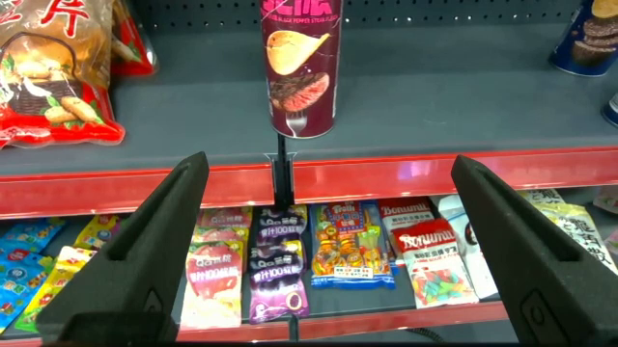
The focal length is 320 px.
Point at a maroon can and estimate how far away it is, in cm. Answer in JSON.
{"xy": [300, 63], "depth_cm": 24.2}
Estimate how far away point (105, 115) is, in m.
0.287
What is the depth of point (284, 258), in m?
0.638
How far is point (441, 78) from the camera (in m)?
0.382
